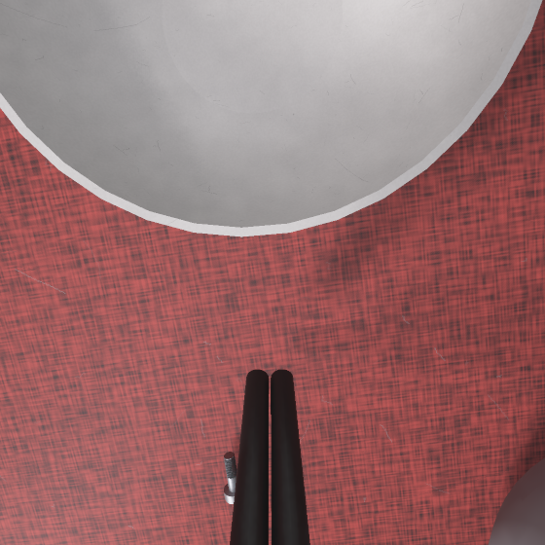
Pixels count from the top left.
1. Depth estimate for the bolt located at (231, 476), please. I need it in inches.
It's about 6.9 in away.
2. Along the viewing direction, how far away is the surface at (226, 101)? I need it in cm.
Somewhere near 14.7 cm.
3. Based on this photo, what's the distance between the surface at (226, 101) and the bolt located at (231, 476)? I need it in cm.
My estimate is 18.6 cm.
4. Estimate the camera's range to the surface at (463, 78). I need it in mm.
I'd estimate 109 mm.
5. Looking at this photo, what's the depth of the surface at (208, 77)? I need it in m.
Maybe 0.146 m.
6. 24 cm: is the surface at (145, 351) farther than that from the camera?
No
